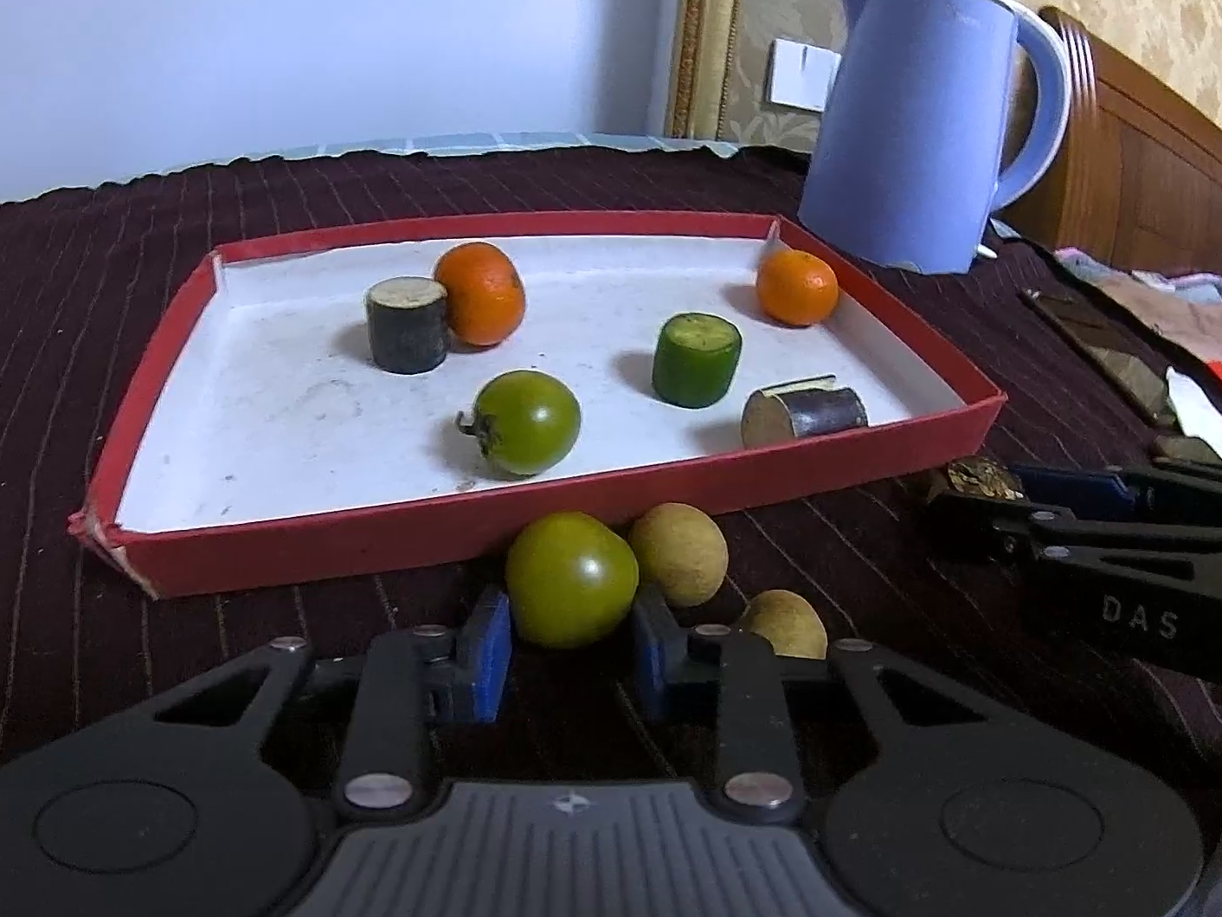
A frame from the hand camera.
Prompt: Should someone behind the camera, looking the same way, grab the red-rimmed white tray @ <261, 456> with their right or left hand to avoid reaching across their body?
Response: left

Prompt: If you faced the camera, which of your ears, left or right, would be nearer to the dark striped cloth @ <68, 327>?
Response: right

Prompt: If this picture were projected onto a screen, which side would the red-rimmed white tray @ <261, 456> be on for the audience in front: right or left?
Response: left

